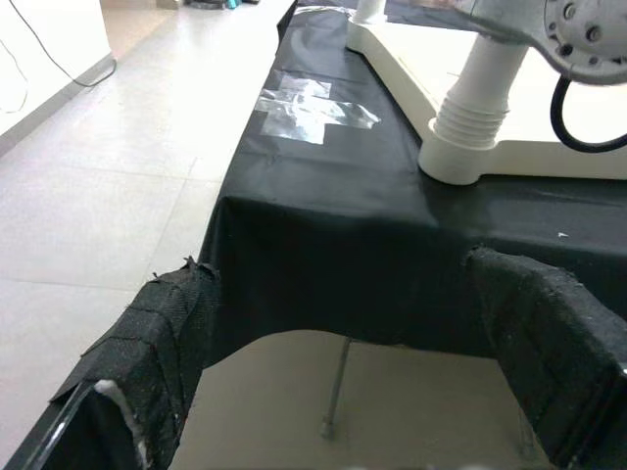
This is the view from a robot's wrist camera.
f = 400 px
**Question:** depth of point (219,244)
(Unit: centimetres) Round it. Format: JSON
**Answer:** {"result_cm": 30}

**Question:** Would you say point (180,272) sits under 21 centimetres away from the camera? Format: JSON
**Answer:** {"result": true}

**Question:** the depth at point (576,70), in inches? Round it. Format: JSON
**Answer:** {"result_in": 8}

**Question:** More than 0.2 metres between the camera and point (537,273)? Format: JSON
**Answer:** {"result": false}

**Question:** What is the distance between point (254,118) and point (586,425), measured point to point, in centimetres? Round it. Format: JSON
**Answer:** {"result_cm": 36}

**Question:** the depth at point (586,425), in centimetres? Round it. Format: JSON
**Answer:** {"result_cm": 6}

